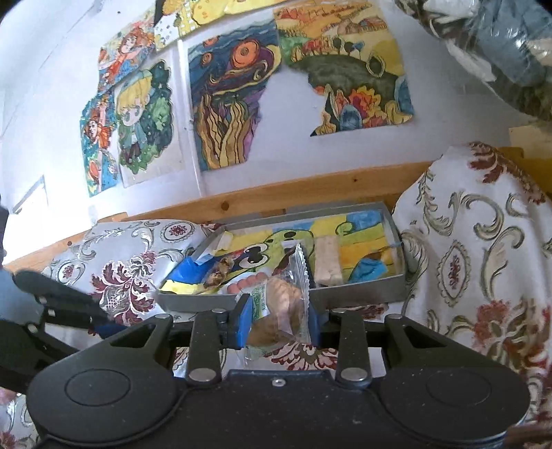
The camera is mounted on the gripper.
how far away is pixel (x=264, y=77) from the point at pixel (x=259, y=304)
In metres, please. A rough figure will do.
around 0.56 m

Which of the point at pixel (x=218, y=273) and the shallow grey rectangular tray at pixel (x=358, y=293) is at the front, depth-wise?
the shallow grey rectangular tray

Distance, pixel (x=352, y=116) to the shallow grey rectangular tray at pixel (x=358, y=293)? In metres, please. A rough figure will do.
around 0.40 m

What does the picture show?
A black gripper holds a clear-wrapped brown item in front of a grey tray, with patterned fabric around it and colourful painted cloth or paper on the wall behind.

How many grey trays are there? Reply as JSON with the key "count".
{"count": 1}

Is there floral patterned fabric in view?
Yes, fabric with a floral and swirling pattern is in view.

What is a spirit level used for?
A spirit level is used to check whether a surface is perfectly horizontal or vertical.

